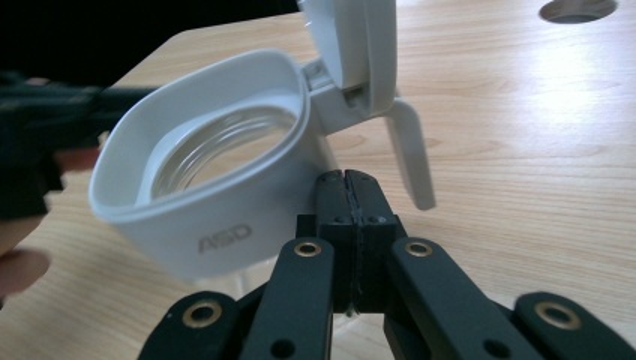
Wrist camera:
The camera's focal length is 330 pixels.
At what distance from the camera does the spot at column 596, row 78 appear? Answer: about 206 mm
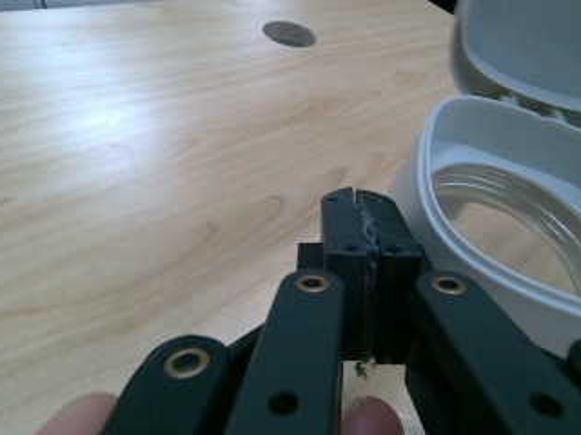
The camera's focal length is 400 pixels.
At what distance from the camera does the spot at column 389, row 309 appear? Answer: about 84 mm
